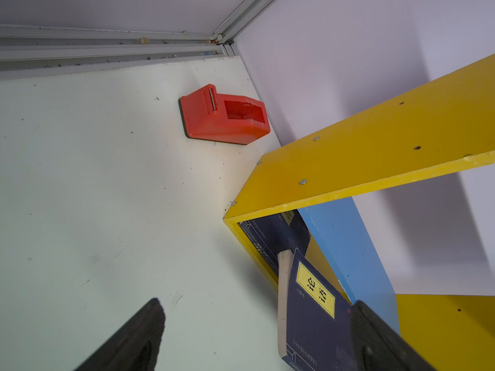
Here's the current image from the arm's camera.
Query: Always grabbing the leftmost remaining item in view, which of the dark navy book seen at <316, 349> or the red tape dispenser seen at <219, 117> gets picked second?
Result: the dark navy book
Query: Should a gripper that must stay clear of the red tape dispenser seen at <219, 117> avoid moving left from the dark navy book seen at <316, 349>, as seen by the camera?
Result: yes
